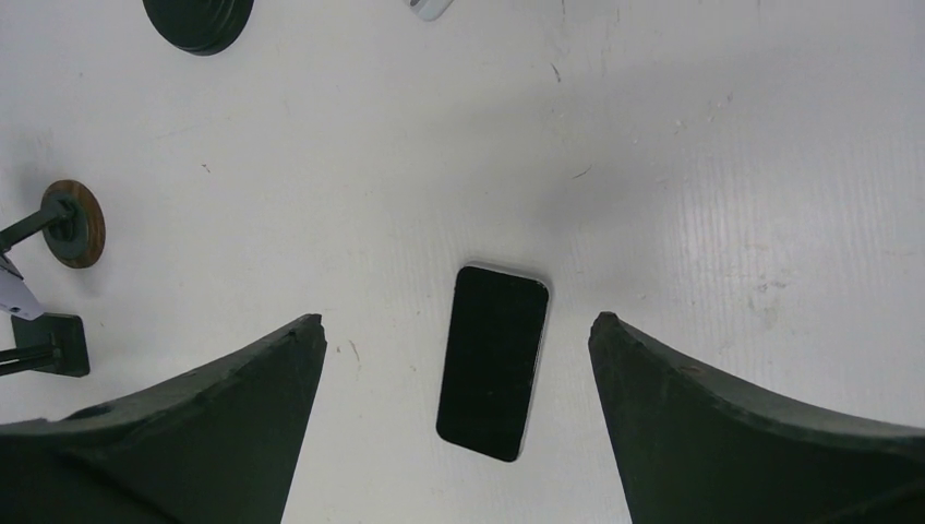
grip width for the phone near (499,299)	2.7 in.
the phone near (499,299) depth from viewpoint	13.3 in.
